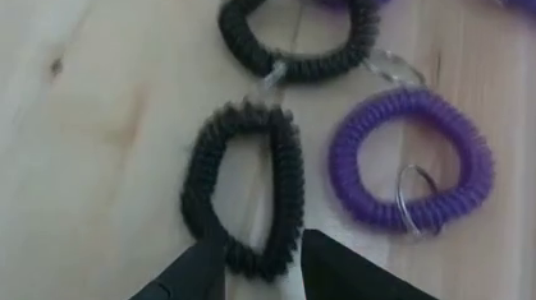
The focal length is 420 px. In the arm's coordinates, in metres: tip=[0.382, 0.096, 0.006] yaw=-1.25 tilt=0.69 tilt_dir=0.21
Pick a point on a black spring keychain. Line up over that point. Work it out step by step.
Black spring keychain: pixel (243, 187)
Where the gripper would land: (253, 251)
Offset right in the image ≈ -0.003 m
Offset up in the image ≈ 0.021 m
Image right, in the arm's axes = (cos(yaw), sin(yaw)) = (cos(-1.25), sin(-1.25)) = (0.315, -0.949)
Image up, in the arm's axes = (-sin(yaw), cos(yaw)) = (0.949, 0.315)
Move = offset right × image right + offset up × image up = -0.003 × (0.315, -0.949) + 0.021 × (0.949, 0.315) = (0.019, 0.009) m
New position = tip + move = (0.382, 0.096) + (0.019, 0.009) = (0.401, 0.105) m
Length of the move = √(0.019² + 0.009²) = 0.021 m
Lined up before the move (within 0.02 m)? 0.021 ≥ 0.02, so no
